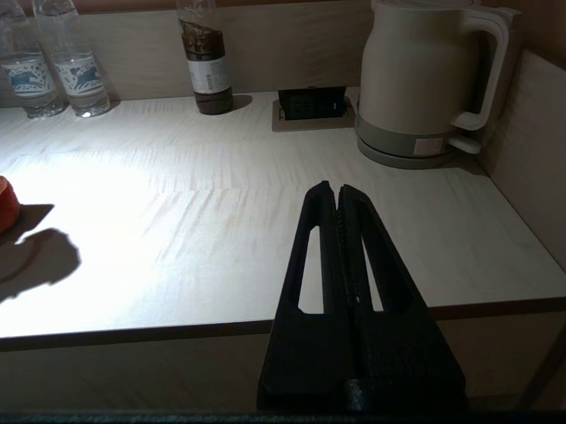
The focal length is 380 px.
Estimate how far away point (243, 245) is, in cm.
39.7
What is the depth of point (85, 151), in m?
0.568
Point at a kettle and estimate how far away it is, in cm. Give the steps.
Position in the image: (418, 71)
Edges: (361, 76), (505, 91)
Apparent size = sqrt((505 - 361)**2 + (91 - 76)**2) = 145 px
Real size ~ 17.0 cm
Distance = focal length * real size / apparent size = 380 * 17.0 / 145 = 44.6 cm
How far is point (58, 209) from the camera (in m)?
0.455
